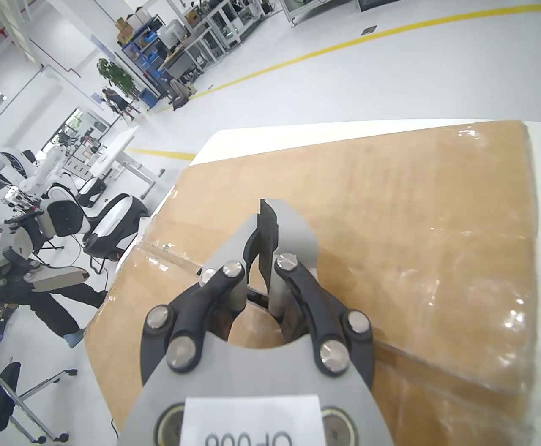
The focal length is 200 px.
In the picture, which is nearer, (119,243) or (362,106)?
(362,106)

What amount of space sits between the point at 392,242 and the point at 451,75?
150.0 centimetres

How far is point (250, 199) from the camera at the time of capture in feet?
0.575

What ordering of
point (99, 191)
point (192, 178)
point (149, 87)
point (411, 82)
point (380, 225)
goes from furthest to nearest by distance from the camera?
point (149, 87) → point (99, 191) → point (411, 82) → point (192, 178) → point (380, 225)

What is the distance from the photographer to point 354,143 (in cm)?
14.1

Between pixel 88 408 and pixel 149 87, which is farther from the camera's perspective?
pixel 149 87

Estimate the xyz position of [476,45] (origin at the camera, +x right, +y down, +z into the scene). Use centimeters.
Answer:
(119.6, -95.2, 100.8)

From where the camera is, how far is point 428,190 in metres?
0.101

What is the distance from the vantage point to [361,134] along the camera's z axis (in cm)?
34.6

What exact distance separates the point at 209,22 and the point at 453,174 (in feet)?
16.489

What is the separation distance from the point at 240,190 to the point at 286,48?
2.965 metres

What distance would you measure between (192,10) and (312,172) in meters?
5.567

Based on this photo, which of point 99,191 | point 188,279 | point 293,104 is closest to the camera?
point 188,279

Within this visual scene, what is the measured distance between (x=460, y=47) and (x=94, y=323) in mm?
1909

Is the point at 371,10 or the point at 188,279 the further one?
the point at 371,10

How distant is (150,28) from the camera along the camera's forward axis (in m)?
4.309

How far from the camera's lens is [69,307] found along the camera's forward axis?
83.22 inches

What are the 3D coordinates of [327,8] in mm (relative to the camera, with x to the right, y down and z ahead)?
(755, -2546, 2385)

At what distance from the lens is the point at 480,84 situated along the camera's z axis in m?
0.895

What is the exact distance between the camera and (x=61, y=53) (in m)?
5.116

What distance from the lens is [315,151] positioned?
159mm

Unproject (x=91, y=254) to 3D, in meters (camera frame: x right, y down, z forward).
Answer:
(-1.605, 0.394, 1.777)

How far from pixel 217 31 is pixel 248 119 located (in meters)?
3.063
